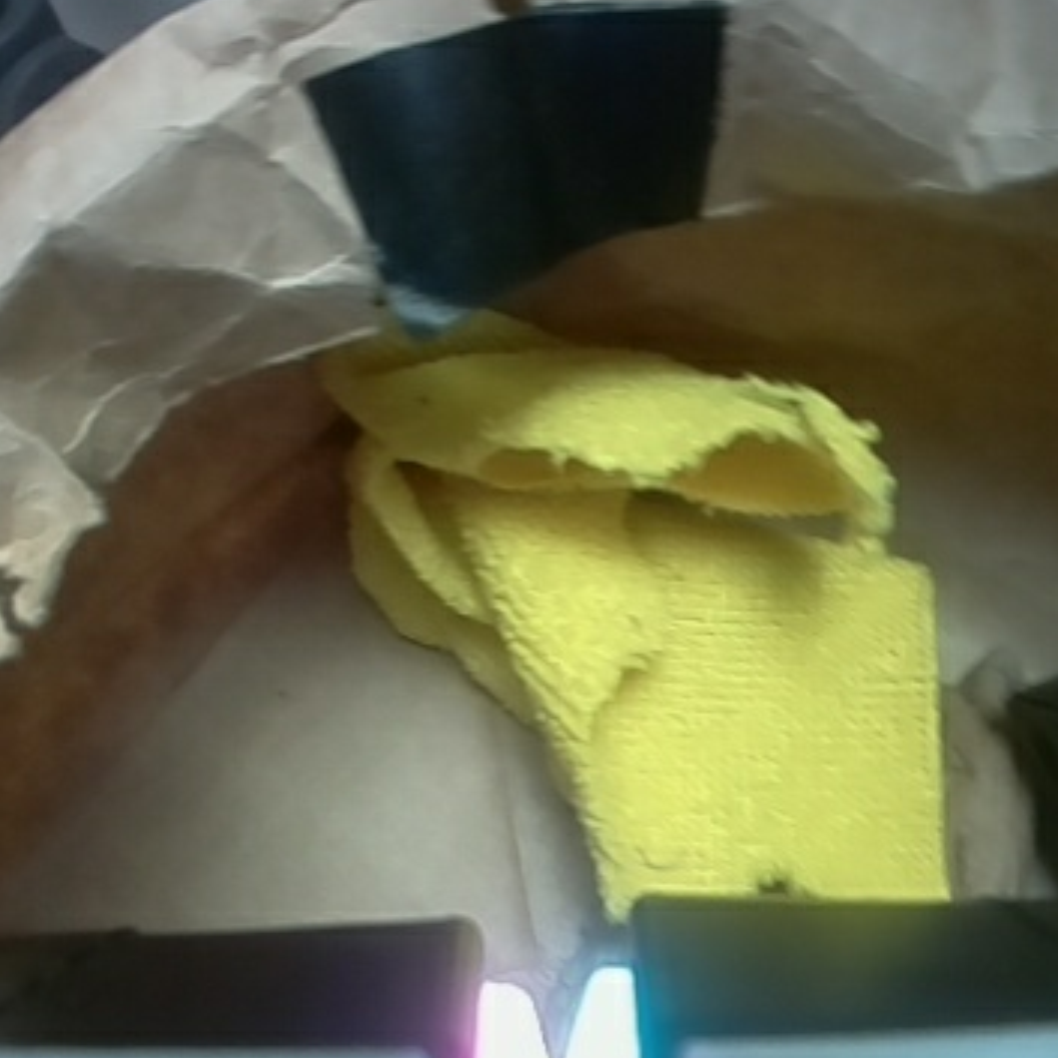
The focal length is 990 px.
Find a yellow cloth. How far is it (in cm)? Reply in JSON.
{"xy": [756, 696], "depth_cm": 13.4}
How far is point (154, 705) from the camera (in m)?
0.157
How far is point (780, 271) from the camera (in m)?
0.121
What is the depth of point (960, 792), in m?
0.144
